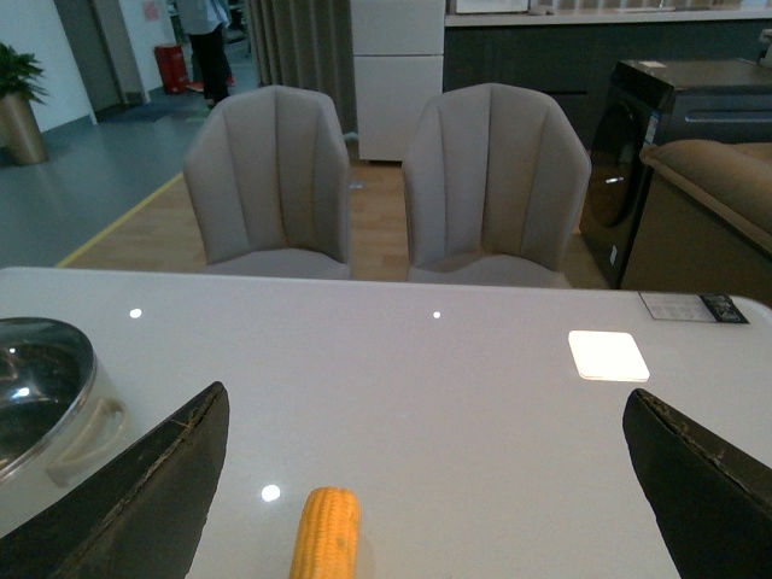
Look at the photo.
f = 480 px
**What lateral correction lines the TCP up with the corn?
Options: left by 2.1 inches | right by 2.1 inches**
left by 2.1 inches

